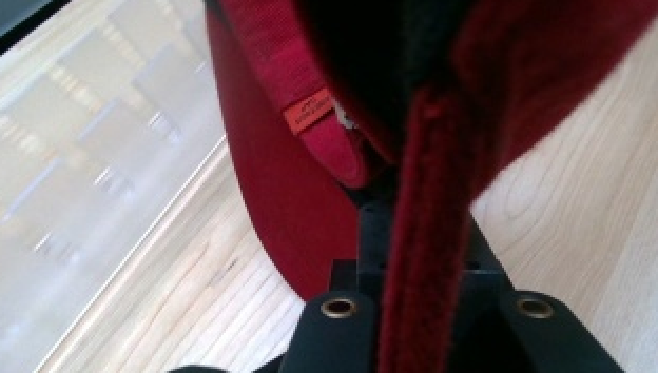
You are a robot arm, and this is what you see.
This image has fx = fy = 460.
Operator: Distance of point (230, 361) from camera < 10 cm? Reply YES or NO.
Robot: NO
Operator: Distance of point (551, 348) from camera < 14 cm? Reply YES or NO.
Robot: YES
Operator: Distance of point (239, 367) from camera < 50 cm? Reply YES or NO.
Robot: YES
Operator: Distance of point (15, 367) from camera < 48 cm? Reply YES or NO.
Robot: YES
